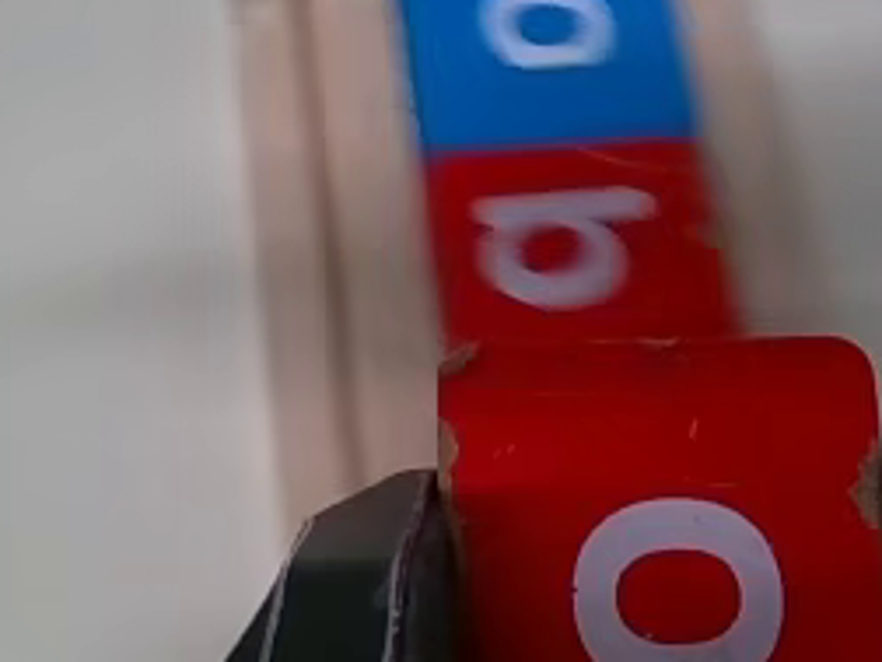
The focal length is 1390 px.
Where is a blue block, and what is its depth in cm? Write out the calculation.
Pixel: (537, 15)
Edge pixels: (406, 34), (675, 21)
Apparent size = √((675 - 406)² + (34 - 21)²) = 269 px
Real size ≈ 3.1 cm
Distance from the camera = focal length × real size / apparent size = 1390 × 3.1 / 269 = 16.0 cm
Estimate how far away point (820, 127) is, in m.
0.164
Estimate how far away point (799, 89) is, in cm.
16.5
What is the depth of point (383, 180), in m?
0.150
